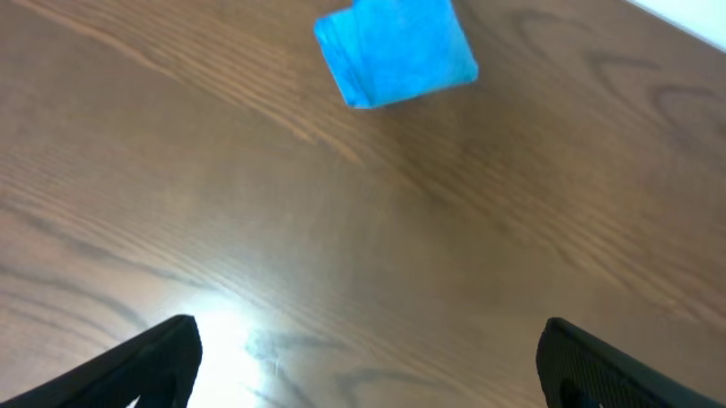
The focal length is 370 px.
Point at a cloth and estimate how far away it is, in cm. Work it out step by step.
Location: (397, 51)
Edge pixels: (328, 64), (460, 28)
Size in pixels = sqrt((460 - 328)^2 + (64 - 28)^2) = 137 px
Real size: about 14.8 cm
Distance from the camera = focal length * real size / size in pixels = 370 * 14.8 / 137 = 40.0 cm
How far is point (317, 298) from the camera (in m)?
0.384
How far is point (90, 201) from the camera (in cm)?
36.5
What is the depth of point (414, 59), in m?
0.377
